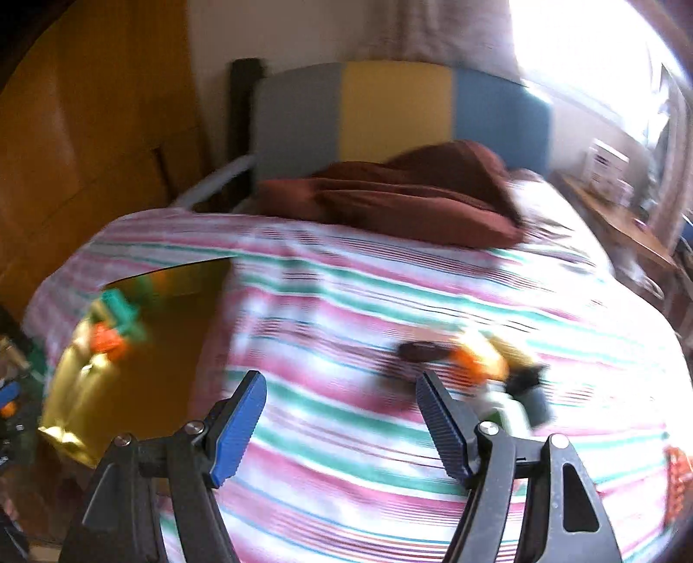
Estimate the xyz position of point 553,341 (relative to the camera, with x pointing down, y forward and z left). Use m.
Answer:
(0.051, 0.268, -0.284)

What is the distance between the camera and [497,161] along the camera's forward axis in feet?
1.35

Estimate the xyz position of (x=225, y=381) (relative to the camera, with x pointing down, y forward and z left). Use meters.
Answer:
(0.080, 0.245, 0.117)

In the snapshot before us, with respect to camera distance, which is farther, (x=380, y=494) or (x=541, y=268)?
(x=541, y=268)

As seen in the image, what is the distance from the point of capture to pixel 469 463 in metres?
0.06

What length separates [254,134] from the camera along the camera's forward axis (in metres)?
0.88

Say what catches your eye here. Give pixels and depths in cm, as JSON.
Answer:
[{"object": "tray", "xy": [143, 390], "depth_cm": 24.3}]

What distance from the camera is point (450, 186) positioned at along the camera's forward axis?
0.46 m

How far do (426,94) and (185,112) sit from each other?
117.8 cm

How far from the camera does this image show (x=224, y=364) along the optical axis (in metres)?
0.25

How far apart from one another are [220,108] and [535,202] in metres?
1.46

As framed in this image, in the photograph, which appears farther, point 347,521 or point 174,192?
point 174,192

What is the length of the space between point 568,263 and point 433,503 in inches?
19.12

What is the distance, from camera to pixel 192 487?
4.6 centimetres

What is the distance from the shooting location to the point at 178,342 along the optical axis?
11.50 inches

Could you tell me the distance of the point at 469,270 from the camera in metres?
0.36

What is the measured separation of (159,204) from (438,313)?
1315 mm

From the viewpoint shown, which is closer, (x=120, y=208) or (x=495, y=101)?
(x=495, y=101)
